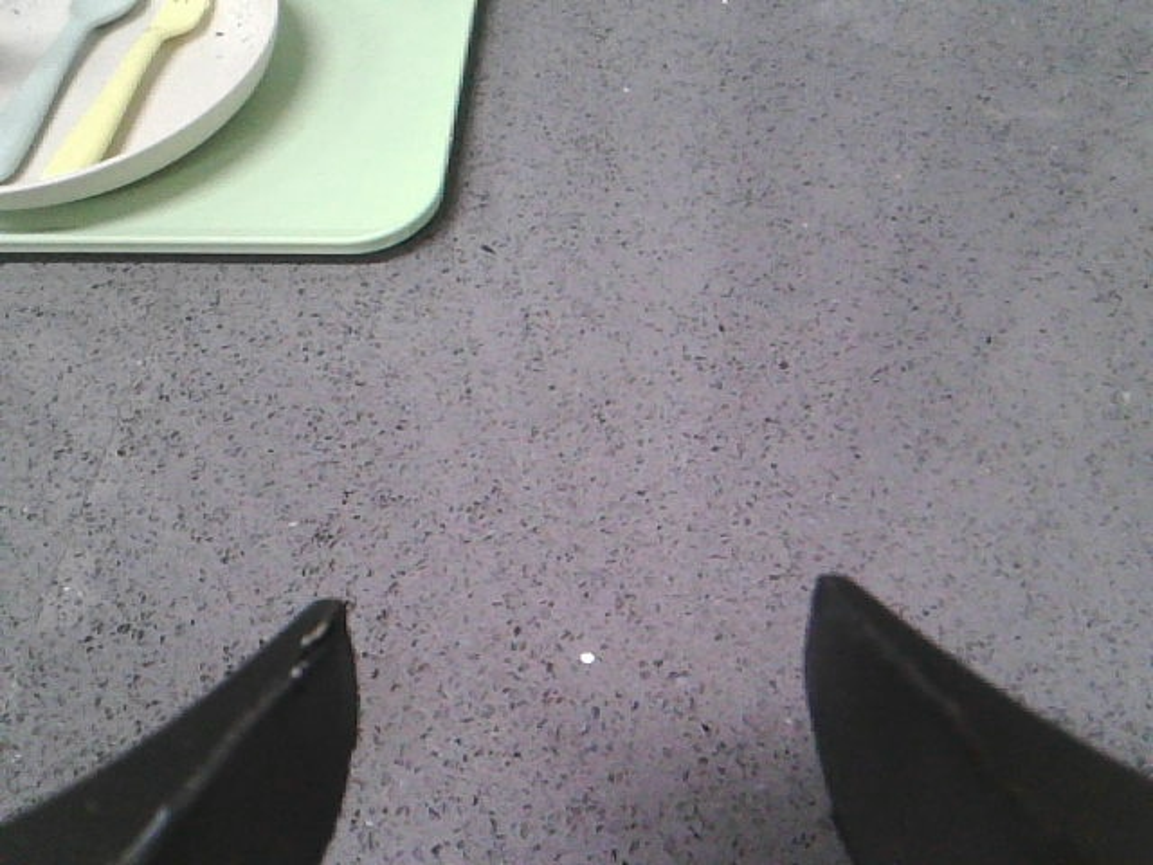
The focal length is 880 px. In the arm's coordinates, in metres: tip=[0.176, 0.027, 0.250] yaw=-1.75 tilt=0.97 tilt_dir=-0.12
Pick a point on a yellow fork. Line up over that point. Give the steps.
Yellow fork: pixel (125, 81)
Going straight down, the gripper lands at: (641, 847)
Gap right in the picture ≈ -0.219 m
Gap up in the picture ≈ 0.321 m
Picture right, in the arm's axes = (cos(yaw), sin(yaw)) = (cos(-1.75), sin(-1.75)) = (-0.178, -0.984)
Picture up, in the arm's axes = (-sin(yaw), cos(yaw)) = (0.984, -0.178)
Move = gap right * picture right + gap up * picture up = -0.219 * (-0.178, -0.984) + 0.321 * (0.984, -0.178) = (0.355, 0.158) m
New position = tip + move = (0.176, 0.027) + (0.355, 0.158) = (0.531, 0.185) m
Length of the move = sqrt(0.355^2 + 0.158^2) = 0.389 m
Lined up before moving (within 0.02 m)? 0.389 >= 0.02, so no
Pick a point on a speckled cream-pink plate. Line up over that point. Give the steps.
Speckled cream-pink plate: pixel (200, 81)
Going straight down, the gripper lands at: (641, 847)
Gap right in the picture ≈ -0.188 m
Gap up in the picture ≈ 0.328 m
Picture right, in the arm's axes = (cos(yaw), sin(yaw)) = (cos(-1.75), sin(-1.75)) = (-0.178, -0.984)
Picture up, in the arm's axes = (-sin(yaw), cos(yaw)) = (0.984, -0.178)
Move = gap right * picture right + gap up * picture up = -0.188 * (-0.178, -0.984) + 0.328 * (0.984, -0.178) = (0.356, 0.127) m
New position = tip + move = (0.176, 0.027) + (0.356, 0.127) = (0.532, 0.154) m
Length of the move = sqrt(0.356^2 + 0.127^2) = 0.378 m
Lined up before moving (within 0.02 m)? 0.378 >= 0.02, so no
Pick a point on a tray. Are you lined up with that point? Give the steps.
Tray: pixel (344, 163)
Going straight down, the gripper lands at: (641, 847)
Gap right in the picture ≈ -0.112 m
Gap up in the picture ≈ 0.267 m
Picture right, in the arm's axes = (cos(yaw), sin(yaw)) = (cos(-1.75), sin(-1.75)) = (-0.178, -0.984)
Picture up, in the arm's axes = (-sin(yaw), cos(yaw)) = (0.984, -0.178)
Move = gap right * picture right + gap up * picture up = -0.112 * (-0.178, -0.984) + 0.267 * (0.984, -0.178) = (0.283, 0.063) m
New position = tip + move = (0.176, 0.027) + (0.283, 0.063) = (0.459, 0.090) m
Length of the move = sqrt(0.283^2 + 0.063^2) = 0.290 m
Lined up (within 0.02 m)? 0.290 >= 0.02, so no
